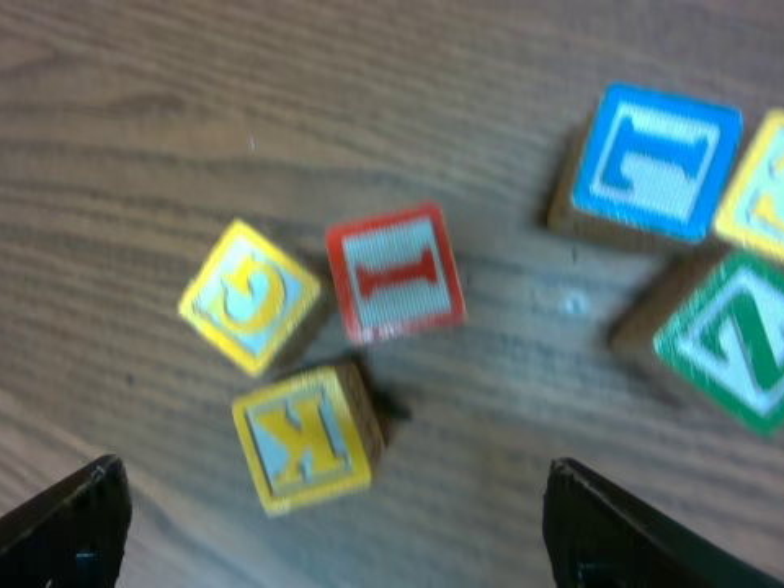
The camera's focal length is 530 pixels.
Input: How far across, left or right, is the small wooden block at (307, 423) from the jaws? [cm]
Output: Left: 0.6 cm.
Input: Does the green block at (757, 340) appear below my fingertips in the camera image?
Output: No.
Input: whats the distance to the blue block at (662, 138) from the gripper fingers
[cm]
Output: ~10.5 cm.
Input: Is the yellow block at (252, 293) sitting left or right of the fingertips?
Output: Left.
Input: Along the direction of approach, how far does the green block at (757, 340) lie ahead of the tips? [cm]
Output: ~2.7 cm.
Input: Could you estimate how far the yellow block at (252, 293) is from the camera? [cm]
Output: ~13.7 cm.
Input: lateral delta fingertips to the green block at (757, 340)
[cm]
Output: Right: 9.1 cm.
